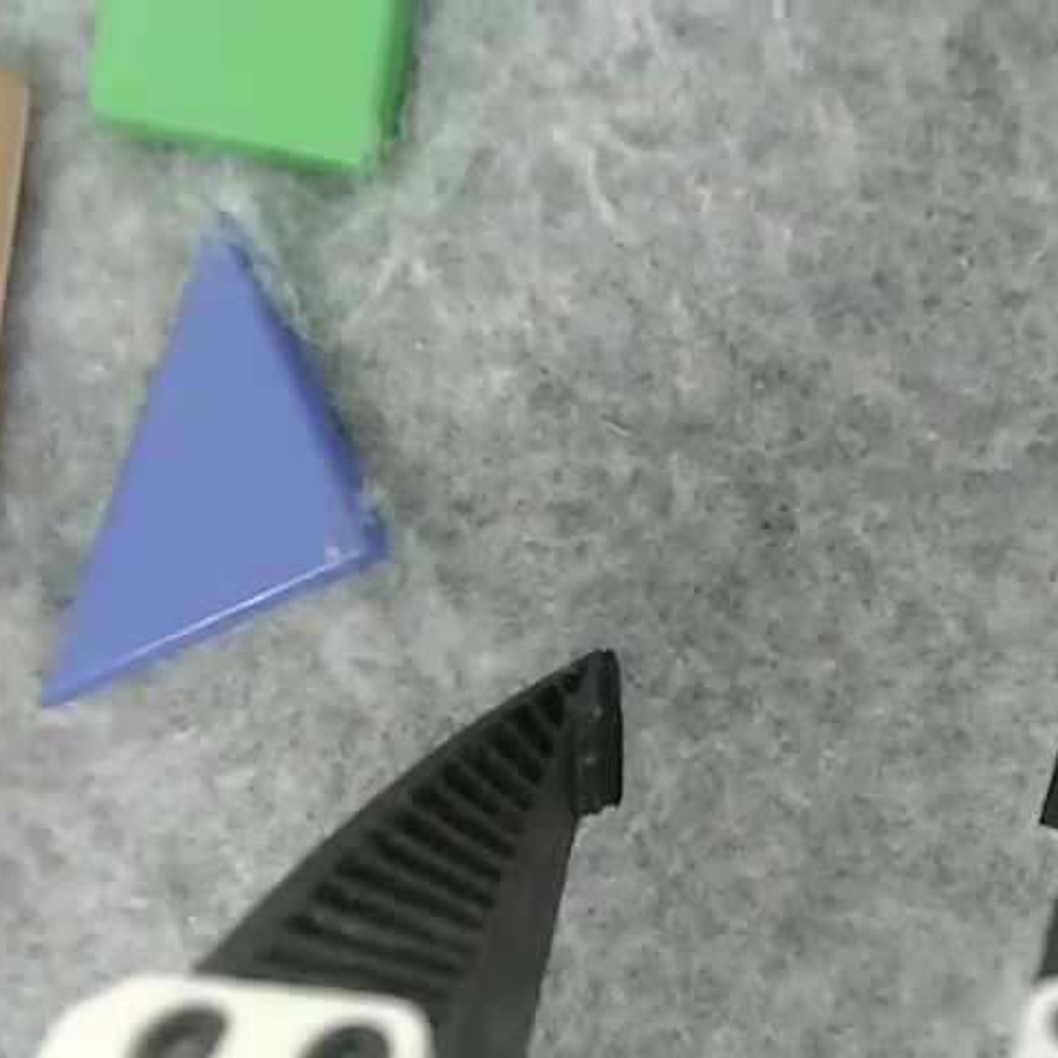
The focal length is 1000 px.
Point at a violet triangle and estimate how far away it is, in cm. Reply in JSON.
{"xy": [217, 497], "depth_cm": 13.6}
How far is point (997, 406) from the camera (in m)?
0.147
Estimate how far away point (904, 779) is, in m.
0.149
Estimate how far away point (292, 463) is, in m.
0.136
